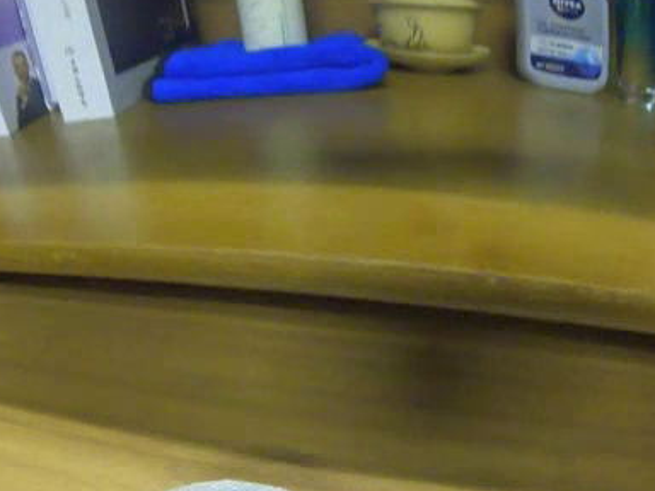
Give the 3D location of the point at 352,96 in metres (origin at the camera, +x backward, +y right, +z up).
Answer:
(-0.306, 0.017, 0.097)

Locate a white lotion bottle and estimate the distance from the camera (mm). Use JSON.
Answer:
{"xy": [563, 23], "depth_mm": 320}

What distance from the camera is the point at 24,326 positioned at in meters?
0.293

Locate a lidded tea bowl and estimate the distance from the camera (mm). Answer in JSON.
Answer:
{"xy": [425, 23], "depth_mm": 339}

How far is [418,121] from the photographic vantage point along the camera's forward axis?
0.855ft

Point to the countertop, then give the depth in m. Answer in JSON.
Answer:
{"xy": [396, 198], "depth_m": 0.181}

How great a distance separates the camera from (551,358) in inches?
10.32

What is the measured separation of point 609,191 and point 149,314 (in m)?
0.243

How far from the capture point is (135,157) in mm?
233

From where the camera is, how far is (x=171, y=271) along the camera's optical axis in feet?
0.513

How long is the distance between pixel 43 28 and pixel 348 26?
0.247m

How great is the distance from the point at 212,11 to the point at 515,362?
0.379 meters

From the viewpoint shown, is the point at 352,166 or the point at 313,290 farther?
the point at 352,166

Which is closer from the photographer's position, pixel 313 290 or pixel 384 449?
pixel 313 290

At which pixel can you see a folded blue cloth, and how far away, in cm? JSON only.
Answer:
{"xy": [270, 69], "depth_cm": 31.1}

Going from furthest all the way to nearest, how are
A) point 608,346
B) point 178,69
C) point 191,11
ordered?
point 191,11
point 178,69
point 608,346

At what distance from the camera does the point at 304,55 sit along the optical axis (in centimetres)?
30.9

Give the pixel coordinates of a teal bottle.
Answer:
[637,23]

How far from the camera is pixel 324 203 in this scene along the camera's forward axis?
0.588 feet

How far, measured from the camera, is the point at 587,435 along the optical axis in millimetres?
218

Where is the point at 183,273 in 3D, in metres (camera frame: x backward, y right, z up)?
(-0.156, -0.041, -0.009)

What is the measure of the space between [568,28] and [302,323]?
11.24 inches
